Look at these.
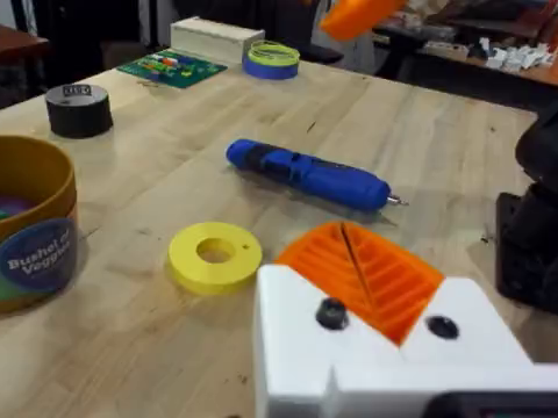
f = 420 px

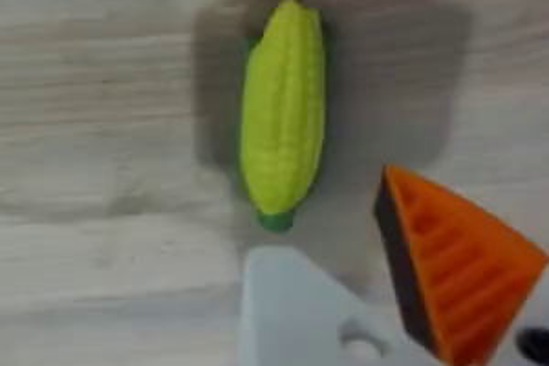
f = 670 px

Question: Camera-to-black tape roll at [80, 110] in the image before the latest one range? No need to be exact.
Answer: 57 cm

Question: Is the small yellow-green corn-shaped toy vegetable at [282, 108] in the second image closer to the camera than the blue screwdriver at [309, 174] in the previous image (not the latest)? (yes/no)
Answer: Yes

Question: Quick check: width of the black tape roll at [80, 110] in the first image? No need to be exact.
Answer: 8 cm

